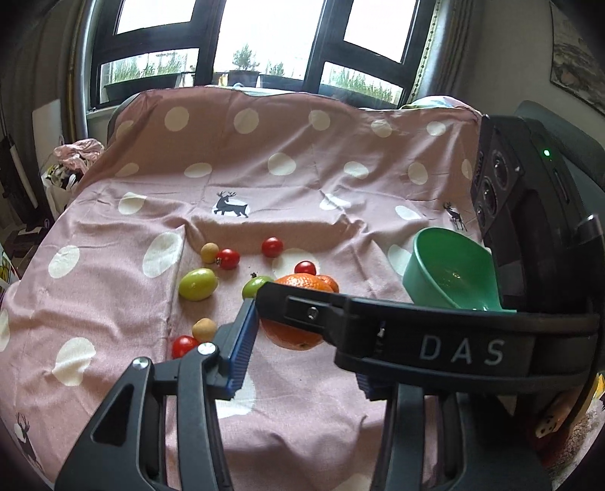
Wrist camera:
Work out how far the point at (365, 218) is from the camera's viewpoint. [mm] A rough figure will do. Answer: 445
Tell me the distance from the camera to the point at (331, 350). [mm] A rough figure will do. Answer: 230
Compute the depth of the point at (148, 318) in camera coordinates. [mm] A rough figure will do. Answer: 185
